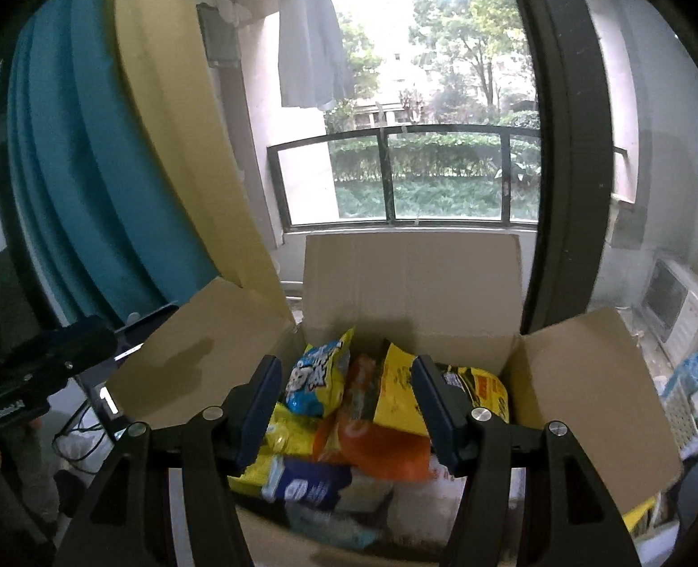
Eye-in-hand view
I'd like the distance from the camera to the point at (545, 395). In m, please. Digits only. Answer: 0.181
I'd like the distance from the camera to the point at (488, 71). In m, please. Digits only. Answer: 1.077
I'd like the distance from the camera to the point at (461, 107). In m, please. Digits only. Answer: 1.250
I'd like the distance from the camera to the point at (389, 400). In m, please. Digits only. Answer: 0.217
